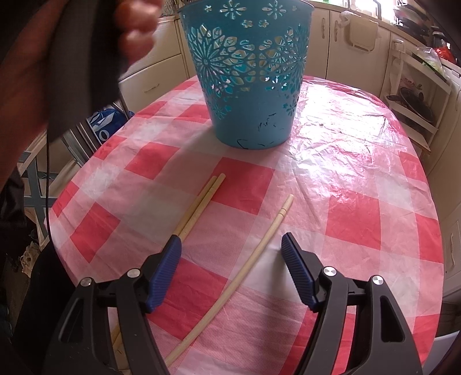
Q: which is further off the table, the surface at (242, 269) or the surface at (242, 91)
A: surface at (242, 91)
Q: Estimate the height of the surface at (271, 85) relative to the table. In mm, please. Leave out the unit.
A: 73
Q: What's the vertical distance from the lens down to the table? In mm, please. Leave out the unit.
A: 122
